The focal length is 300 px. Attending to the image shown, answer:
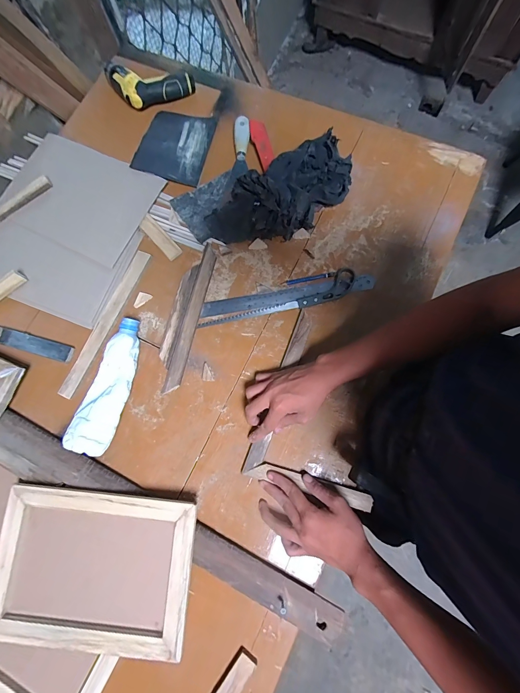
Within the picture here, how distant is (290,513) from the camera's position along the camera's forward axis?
45.1 centimetres

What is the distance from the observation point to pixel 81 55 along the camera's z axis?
2.467 feet

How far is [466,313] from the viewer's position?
362 millimetres

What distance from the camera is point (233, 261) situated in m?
0.57

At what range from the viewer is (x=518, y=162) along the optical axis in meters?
1.45

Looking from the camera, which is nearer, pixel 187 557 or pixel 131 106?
pixel 187 557

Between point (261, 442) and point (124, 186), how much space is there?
553 millimetres

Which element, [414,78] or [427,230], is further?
[414,78]

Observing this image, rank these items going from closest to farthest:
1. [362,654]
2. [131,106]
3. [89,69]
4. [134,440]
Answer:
[134,440] → [131,106] → [89,69] → [362,654]

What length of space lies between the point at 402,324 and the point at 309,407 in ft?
0.58

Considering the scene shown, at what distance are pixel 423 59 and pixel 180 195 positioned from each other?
1.64m

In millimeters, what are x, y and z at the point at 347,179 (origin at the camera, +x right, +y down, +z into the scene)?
(164, -313, 567)

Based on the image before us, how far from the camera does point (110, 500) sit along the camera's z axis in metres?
0.47

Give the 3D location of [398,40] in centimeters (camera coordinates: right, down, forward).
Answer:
(65.6, -145.1, 143.2)

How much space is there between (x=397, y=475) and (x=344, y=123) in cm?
65.4

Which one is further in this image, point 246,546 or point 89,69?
point 89,69

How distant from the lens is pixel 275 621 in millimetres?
453

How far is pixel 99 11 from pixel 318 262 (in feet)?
2.81

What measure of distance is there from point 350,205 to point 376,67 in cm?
155.9

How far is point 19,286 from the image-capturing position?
566 millimetres

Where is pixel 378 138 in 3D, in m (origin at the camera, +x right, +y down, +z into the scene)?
(0.239, -0.418, 0.606)

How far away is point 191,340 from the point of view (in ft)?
1.77

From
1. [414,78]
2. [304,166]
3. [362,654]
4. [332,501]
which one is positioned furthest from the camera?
[414,78]
